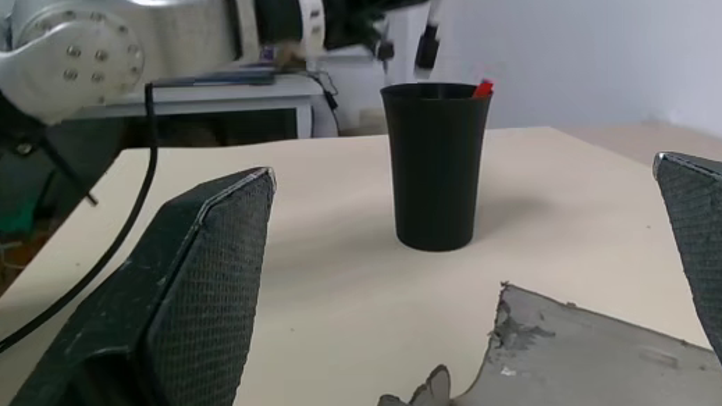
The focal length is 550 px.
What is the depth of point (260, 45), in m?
0.318
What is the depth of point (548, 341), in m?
0.254
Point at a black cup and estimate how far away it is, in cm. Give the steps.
Position in the image: (443, 225)
Endpoints: (392, 167), (479, 167)
Span in pixels = 479 - 392 = 87 px
True span ≈ 6.3 cm
Distance from the camera = focal length * true span / span in pixels = 550 * 6.3 / 87 = 39.8 cm
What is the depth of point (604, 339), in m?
0.244
